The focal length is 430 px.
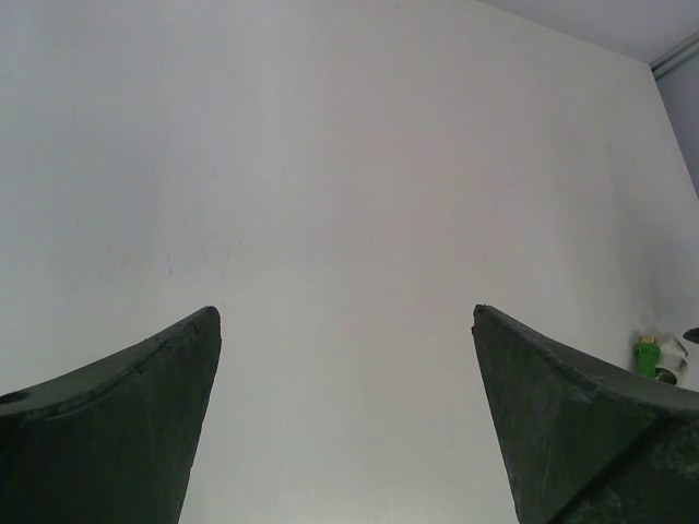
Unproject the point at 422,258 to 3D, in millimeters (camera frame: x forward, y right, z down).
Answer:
(445, 72, -5)

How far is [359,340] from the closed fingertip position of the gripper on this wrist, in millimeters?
245

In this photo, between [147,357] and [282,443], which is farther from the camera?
[282,443]

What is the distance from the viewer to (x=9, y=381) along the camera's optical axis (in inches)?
10.92

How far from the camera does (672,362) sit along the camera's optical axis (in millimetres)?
524

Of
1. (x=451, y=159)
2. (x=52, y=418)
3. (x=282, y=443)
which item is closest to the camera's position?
(x=52, y=418)

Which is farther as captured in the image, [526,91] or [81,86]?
[526,91]

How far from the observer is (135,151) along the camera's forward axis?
356mm

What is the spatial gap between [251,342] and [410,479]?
184 millimetres

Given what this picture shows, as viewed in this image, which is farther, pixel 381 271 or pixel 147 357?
pixel 381 271

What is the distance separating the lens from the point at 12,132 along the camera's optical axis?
0.322 m

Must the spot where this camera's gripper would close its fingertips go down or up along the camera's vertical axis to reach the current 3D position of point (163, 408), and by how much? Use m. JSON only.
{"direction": "down", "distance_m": 0.017}

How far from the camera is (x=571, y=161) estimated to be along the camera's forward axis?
0.611 meters

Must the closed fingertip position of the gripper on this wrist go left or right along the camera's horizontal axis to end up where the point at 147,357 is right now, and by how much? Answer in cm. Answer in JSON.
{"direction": "left", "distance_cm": 4.5}

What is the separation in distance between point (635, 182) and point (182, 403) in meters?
0.758

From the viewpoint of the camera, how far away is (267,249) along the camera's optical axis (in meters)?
0.378

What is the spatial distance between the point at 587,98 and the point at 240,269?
0.633 meters

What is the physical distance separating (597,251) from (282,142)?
0.444m

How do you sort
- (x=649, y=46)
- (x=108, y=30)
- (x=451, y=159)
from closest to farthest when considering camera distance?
(x=108, y=30), (x=451, y=159), (x=649, y=46)

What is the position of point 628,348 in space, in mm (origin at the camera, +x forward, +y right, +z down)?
(541, 354, 111)

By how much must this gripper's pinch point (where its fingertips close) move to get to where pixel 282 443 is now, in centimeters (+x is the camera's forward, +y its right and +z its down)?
(18.6, -5.4, 12.5)

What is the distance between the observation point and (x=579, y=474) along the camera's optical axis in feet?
0.264

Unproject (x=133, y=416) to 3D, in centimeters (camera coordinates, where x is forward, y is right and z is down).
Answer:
(9.0, -4.7, 3.3)

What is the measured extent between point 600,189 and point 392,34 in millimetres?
373

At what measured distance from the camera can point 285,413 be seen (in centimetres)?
34.4

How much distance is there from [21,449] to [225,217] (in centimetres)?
32.4

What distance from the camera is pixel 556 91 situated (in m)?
0.649
